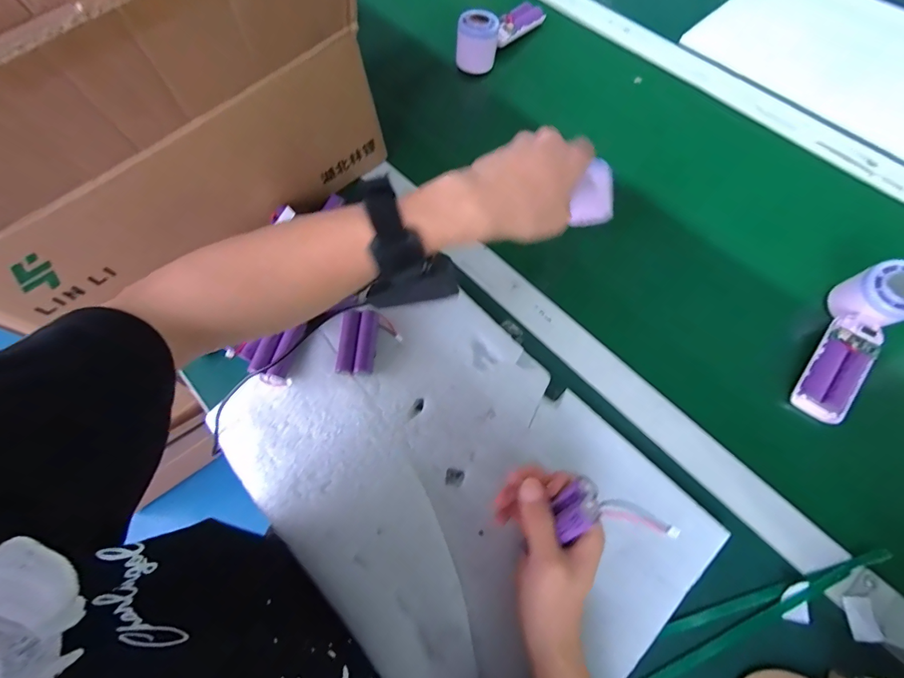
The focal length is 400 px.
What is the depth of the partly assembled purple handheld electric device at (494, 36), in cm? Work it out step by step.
Opposite edges: (459, 70), (532, 3)
Physical size: about 14.4 cm
Size in pixels = sqrt((532 - 459)^2 + (70 - 3)^2) = 99 px
Distance = focal length * physical size / size in pixels = 400 * 14.4 / 99 = 58.2 cm
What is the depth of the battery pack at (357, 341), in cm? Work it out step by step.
Opposite edges: (362, 310), (353, 374)
Physical size: about 6.5 cm
Size in pixels = sqrt((362 - 353)^2 + (374 - 310)^2) = 65 px
Distance = focal length * physical size / size in pixels = 400 * 6.5 / 65 = 40.0 cm
